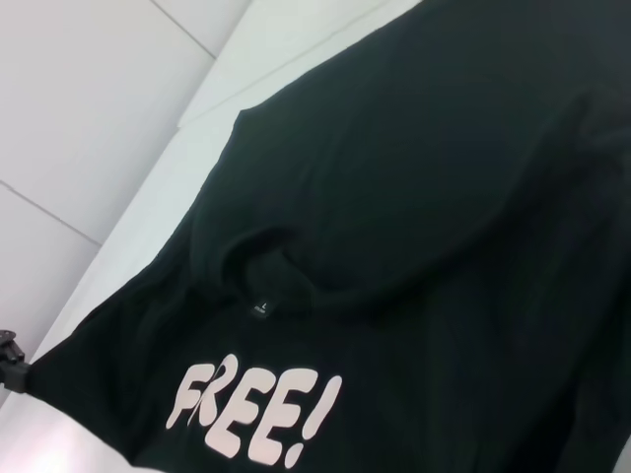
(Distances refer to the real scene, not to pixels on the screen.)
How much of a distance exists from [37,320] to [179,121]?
0.385m

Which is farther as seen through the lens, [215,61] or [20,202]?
[215,61]

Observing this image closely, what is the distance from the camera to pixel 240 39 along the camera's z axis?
1031 millimetres

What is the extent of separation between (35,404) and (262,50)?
0.552 meters

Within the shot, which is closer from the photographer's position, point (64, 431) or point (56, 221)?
point (64, 431)

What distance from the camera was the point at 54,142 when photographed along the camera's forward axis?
931mm

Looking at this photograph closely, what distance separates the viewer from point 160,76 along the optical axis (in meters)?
1.041

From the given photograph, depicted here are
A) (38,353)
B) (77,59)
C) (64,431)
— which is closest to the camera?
(64,431)

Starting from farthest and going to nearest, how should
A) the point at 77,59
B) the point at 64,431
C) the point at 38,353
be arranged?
1. the point at 77,59
2. the point at 38,353
3. the point at 64,431

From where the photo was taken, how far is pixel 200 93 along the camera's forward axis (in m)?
1.016

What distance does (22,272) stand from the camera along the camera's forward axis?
0.901 metres

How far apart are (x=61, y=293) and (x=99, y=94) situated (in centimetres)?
32.4

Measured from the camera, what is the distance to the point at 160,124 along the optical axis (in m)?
1.039

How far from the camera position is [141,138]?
101.7 centimetres

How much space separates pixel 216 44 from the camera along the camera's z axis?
3.650ft

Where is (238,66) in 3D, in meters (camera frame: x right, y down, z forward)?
(-0.129, -0.267, 0.928)

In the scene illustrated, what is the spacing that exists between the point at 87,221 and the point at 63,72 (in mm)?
234

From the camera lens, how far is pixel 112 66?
99.0 cm

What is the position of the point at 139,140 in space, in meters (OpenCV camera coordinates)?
(-0.307, -0.167, 1.015)

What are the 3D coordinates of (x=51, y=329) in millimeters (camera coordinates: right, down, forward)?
(-373, 126, 835)

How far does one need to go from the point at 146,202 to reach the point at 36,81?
0.863 ft

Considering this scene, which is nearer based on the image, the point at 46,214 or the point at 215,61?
the point at 46,214

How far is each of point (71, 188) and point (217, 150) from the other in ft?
1.066
